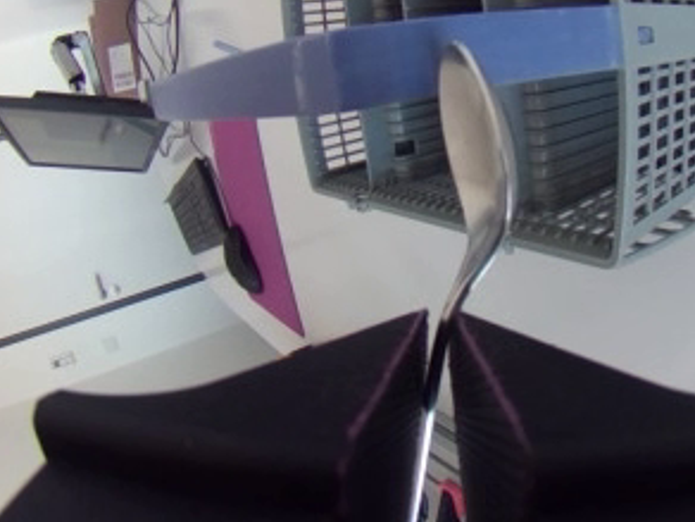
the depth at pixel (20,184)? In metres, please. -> 2.377 m
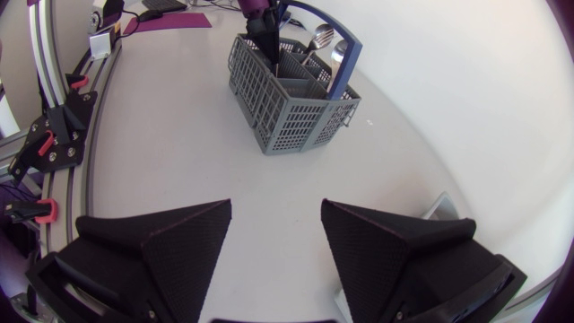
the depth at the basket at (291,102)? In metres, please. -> 0.250 m
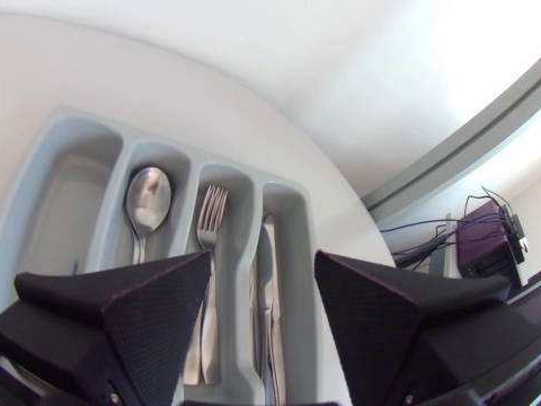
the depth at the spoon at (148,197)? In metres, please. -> 0.215 m
